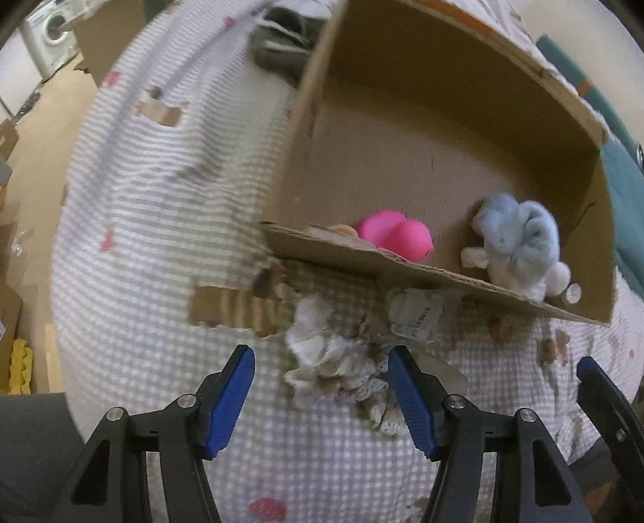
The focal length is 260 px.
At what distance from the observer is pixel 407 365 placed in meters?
0.091

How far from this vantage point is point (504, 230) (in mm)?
162

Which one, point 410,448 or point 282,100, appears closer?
point 410,448

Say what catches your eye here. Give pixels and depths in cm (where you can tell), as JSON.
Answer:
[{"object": "pale blue plush toy", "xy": [517, 245], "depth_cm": 15.5}, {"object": "dark grey-green garment", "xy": [282, 49]}, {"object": "floor", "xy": [33, 168]}, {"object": "open cardboard box", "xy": [418, 271], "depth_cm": 9.6}, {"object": "pink soft toy", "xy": [395, 239], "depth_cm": 16.0}]

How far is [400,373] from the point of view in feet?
0.304

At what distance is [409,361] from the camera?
9.4cm

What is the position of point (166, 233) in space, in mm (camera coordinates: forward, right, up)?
(161, -108, 21)

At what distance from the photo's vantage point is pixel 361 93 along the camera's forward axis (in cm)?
20.4

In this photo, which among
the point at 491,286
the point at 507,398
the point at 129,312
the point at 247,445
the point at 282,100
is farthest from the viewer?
the point at 282,100

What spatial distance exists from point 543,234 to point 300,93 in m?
0.173

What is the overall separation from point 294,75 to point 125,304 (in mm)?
260

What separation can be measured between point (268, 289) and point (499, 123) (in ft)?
0.859

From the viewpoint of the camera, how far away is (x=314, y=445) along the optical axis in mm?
123

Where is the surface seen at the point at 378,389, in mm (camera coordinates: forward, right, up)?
(144, 35, -77)

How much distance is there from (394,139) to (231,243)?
0.157m

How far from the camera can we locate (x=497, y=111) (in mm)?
176

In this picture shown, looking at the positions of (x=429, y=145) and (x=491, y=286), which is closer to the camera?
(x=491, y=286)

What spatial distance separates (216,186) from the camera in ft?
0.604
